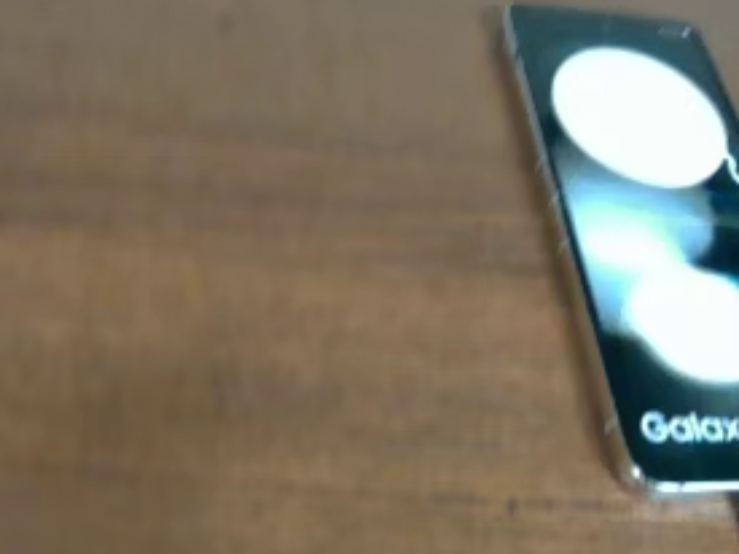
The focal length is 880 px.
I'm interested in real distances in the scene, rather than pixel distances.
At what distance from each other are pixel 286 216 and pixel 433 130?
0.056m

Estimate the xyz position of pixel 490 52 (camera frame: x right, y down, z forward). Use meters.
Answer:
(0.038, -0.071, 0.276)

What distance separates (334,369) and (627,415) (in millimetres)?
70

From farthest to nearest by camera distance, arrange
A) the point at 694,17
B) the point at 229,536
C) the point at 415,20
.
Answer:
the point at 694,17, the point at 415,20, the point at 229,536

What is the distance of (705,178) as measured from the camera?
0.253 meters

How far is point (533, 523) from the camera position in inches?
7.37

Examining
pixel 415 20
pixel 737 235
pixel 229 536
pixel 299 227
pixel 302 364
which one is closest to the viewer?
pixel 229 536

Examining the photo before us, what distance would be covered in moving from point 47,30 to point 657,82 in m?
0.183

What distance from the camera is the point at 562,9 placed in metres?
0.290

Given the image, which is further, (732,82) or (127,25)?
(732,82)

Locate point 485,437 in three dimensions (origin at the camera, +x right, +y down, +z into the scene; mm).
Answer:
(26, 36, 197)

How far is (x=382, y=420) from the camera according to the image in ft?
0.636

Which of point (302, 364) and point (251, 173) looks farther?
point (251, 173)

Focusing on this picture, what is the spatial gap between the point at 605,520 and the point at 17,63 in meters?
0.187

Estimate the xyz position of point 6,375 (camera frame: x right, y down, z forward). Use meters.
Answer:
(-0.075, 0.020, 0.182)

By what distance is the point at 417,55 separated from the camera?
268 millimetres

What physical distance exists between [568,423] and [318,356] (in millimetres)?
60

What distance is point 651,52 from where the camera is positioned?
11.26 inches

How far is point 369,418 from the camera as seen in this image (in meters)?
0.194

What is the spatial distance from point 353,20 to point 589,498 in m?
0.160

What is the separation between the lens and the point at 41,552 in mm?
164

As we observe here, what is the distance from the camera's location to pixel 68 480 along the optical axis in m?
0.172

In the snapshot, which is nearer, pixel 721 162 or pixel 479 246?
pixel 479 246
